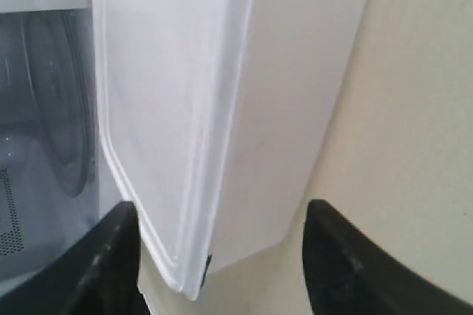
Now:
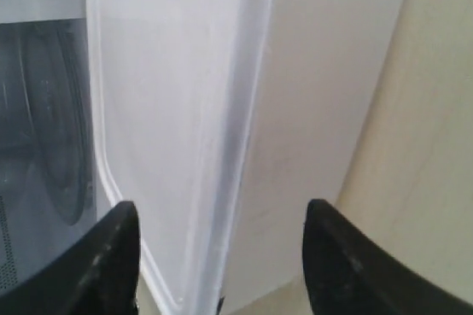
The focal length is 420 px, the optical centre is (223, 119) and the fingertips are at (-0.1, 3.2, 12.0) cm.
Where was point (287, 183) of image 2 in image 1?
[266, 161]
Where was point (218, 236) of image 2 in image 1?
[207, 205]
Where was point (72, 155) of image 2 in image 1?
[76, 133]
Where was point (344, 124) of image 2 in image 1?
[315, 111]
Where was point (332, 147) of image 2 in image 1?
[305, 131]
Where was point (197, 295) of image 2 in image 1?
[189, 253]
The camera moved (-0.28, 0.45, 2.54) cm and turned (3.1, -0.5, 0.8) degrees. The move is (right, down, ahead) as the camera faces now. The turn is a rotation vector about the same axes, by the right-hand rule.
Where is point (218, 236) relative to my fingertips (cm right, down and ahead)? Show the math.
Match in image 1: (207, 205)
Lens distortion: small
With the camera's turn undone = (207, 205) rotated by (-3.1, 0.5, -0.8) degrees = (212, 229)
Parallax in y = 229 - 236 = -7 px, too small to triangulate
Depth by eye ~ 13.0 cm
Right of the camera = (x - centre x) * depth / focal length = (218 - 223) * 13.0 / 420 = -0.2 cm
Down from the camera = (y - centre y) * depth / focal length = (236 - 119) * 13.0 / 420 = 3.6 cm
From the fingertips = (right, down, depth) - fingertips = (-0.2, 3.6, 13.0) - (-0.1, 3.2, 12.0) = (-0.1, 0.4, 1.0) cm
Would the fingertips close on that exact spot? maybe
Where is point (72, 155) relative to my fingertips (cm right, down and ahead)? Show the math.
Match in image 1: (76, 133)
Lens distortion: small
With the camera's turn undone = (76, 133) rotated by (-3.1, 0.5, -0.8) degrees = (80, 158)
Parallax in x = 80 - 72 = 8 px, too small to triangulate
Depth by eye ~ 35.8 cm
Right of the camera ~ -12.7 cm
Down from the camera ~ 3.1 cm
From the fingertips = (right, down, depth) - fingertips = (-12.7, 3.1, 35.8) - (-0.1, 3.2, 12.0) = (-12.6, -0.1, 23.8) cm
Would the fingertips close on that exact spot? no
